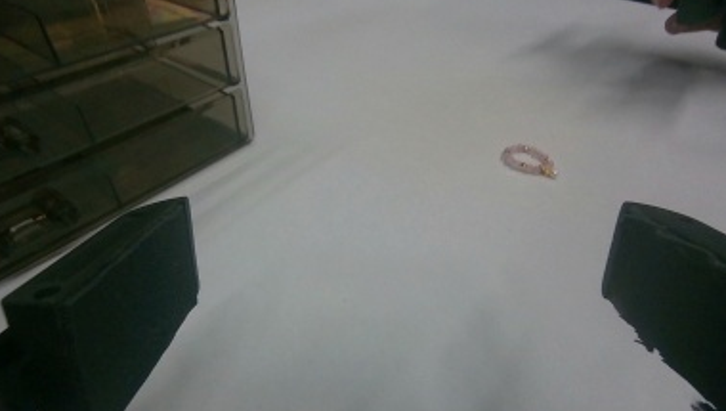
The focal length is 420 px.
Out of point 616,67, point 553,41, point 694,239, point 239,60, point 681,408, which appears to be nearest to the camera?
point 694,239

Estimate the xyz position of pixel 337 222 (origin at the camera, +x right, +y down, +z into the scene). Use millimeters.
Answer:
(-12, 8, 200)

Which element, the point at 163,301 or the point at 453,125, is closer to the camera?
the point at 163,301

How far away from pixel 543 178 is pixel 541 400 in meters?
0.129

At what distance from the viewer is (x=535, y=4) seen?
46.6cm

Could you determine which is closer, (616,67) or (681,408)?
(681,408)

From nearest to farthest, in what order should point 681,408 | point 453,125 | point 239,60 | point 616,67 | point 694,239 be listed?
point 694,239 < point 681,408 < point 239,60 < point 453,125 < point 616,67

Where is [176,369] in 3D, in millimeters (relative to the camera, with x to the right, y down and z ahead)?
(-65, 57, 144)

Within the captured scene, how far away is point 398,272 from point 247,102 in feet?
0.415

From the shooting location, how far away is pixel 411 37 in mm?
380

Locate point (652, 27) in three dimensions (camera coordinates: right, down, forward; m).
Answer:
(0.306, -0.188, 0.433)

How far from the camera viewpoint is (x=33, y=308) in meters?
0.054

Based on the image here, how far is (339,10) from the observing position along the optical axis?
42.5cm

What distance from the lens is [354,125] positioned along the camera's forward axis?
0.265 m

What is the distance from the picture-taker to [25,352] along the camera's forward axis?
0.185ft

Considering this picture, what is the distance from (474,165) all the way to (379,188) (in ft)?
0.200

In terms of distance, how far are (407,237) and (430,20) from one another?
0.302m

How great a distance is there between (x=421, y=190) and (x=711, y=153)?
19.7cm

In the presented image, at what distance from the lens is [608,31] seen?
0.417 meters

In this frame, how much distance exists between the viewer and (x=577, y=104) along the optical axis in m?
0.301

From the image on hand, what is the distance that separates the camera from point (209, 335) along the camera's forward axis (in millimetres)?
154

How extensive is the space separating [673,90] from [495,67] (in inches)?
5.50

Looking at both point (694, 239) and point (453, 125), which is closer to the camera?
point (694, 239)
